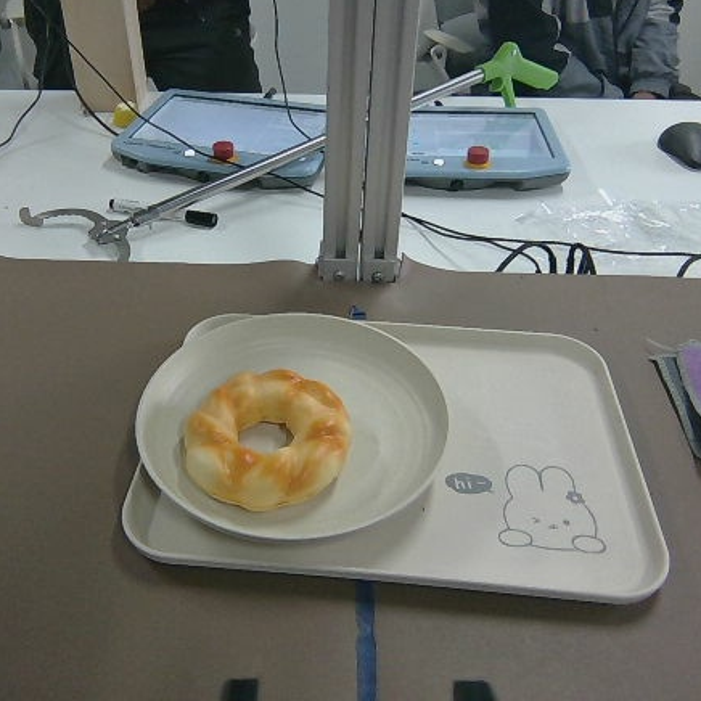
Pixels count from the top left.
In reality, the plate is 7.7 inches wide.
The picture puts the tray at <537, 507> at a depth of 17.7 inches.
